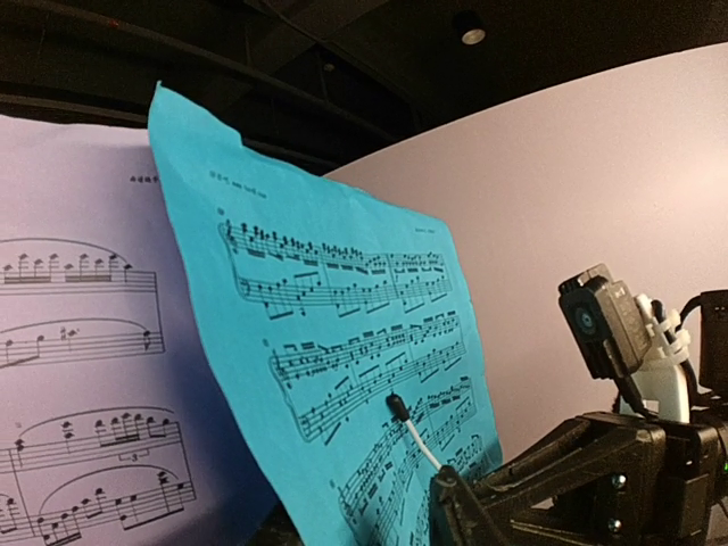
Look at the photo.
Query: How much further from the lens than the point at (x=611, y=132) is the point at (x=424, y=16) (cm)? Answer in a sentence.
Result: The point at (x=424, y=16) sits 151.2 centimeters further back.
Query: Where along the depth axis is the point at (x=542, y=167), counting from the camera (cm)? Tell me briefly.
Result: About 51.6 centimeters.
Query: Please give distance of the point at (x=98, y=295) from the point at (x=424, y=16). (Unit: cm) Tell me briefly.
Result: Around 253.9 centimeters, point to point.
